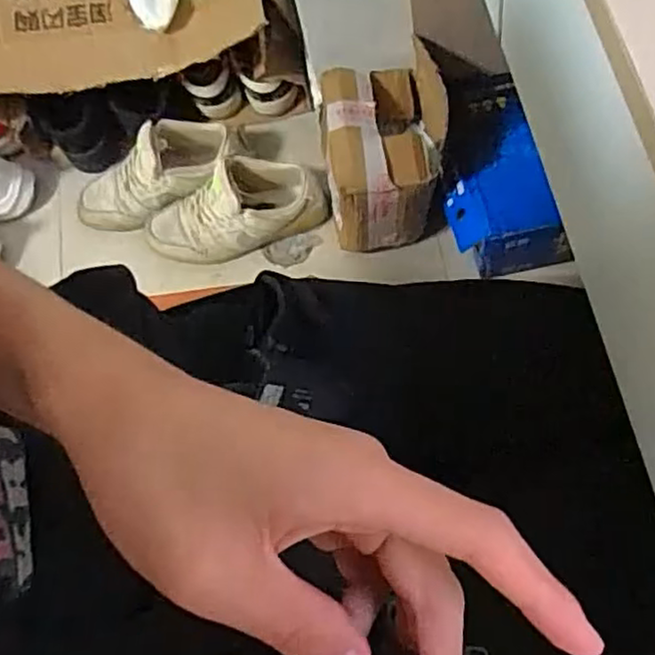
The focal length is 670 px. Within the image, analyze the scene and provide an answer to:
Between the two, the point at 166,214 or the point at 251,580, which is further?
the point at 166,214

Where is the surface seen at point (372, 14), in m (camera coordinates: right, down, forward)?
(0.071, -0.419, 0.916)

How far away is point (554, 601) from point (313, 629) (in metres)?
0.068

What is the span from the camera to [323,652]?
191mm

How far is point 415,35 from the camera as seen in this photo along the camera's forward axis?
914 mm

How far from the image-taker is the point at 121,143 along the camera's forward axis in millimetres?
1132

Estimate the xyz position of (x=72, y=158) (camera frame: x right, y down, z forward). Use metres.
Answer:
(-0.391, -0.268, 1.161)

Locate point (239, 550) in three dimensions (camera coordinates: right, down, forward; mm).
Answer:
(-22, 60, 185)

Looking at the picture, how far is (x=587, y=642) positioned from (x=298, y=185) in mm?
942

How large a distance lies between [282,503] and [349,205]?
75.1 cm

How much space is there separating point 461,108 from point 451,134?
0.040 meters

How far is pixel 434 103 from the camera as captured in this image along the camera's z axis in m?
0.969

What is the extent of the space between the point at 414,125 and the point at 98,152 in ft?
1.676

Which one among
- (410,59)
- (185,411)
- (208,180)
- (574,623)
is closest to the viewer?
(574,623)

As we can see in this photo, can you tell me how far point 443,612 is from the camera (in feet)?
0.658

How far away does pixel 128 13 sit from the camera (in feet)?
3.450

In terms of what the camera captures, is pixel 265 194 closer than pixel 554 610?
No

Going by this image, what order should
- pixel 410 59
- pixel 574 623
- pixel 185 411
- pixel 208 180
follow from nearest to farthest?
pixel 574 623 → pixel 185 411 → pixel 410 59 → pixel 208 180

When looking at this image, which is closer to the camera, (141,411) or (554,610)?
(554,610)

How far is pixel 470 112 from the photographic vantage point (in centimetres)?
96.0

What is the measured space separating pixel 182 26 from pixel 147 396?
946 mm

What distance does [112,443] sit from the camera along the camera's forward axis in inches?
7.98

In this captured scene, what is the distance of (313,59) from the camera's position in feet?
3.302
